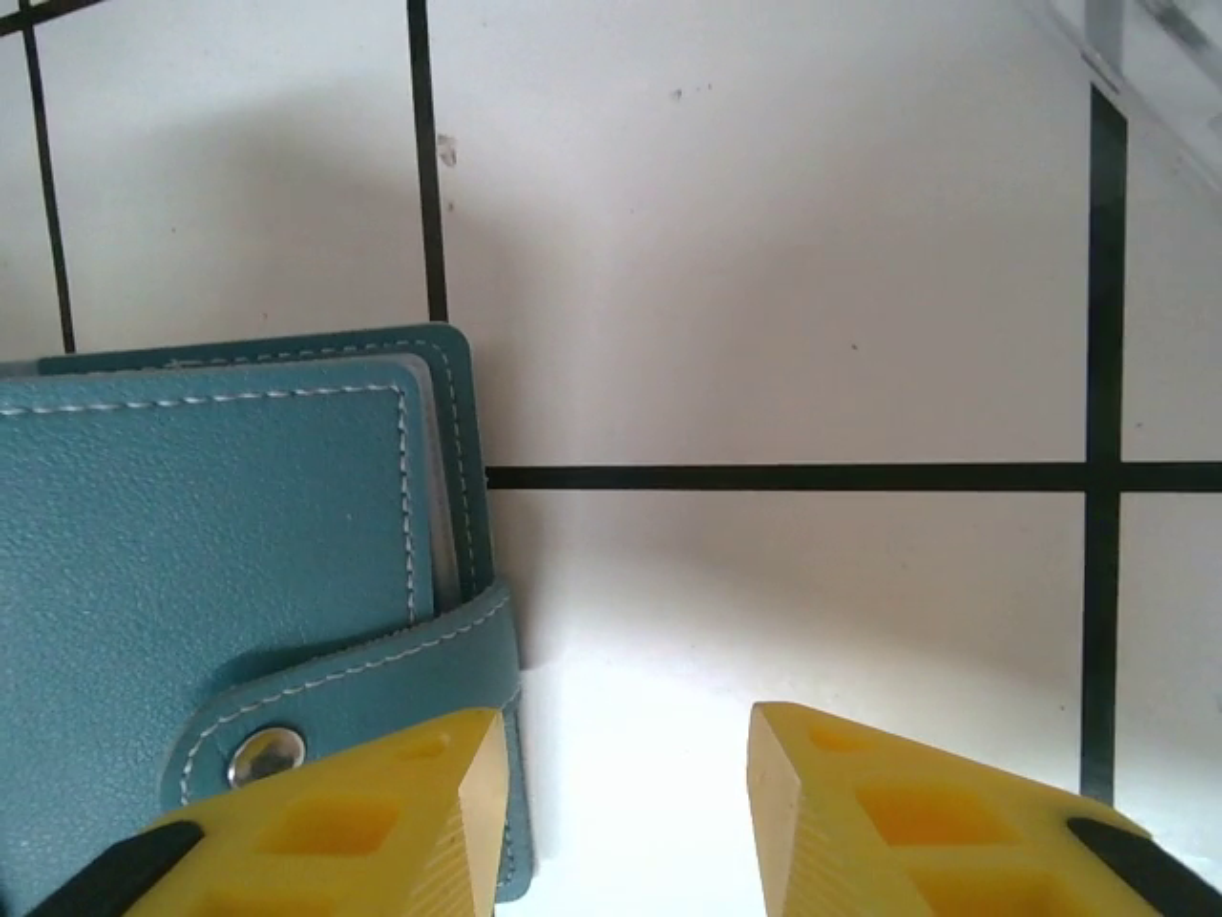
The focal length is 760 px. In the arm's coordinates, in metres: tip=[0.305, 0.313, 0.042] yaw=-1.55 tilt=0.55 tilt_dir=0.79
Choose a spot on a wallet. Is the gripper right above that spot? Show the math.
Wallet: at (249, 539)
Where the gripper would land: (699, 665)
Offset right in the image ≈ -0.047 m
Offset up in the image ≈ 0.025 m
Image right, in the arm's axes = (cos(yaw), sin(yaw)) = (cos(-1.55), sin(-1.55)) = (0.021, -1.000)
Image up, in the arm's axes = (-sin(yaw), cos(yaw)) = (1.000, 0.021)
Move = offset right * image right + offset up * image up = -0.047 * (0.021, -1.000) + 0.025 * (1.000, 0.021) = (0.024, 0.048) m
Target = tip + move = (0.305, 0.313) + (0.024, 0.048) = (0.329, 0.361) m
Length of the move = sqrt(0.024^2 + 0.048^2) = 0.054 m
Lined up (within 0.02 m)? 0.054 >= 0.02, so no
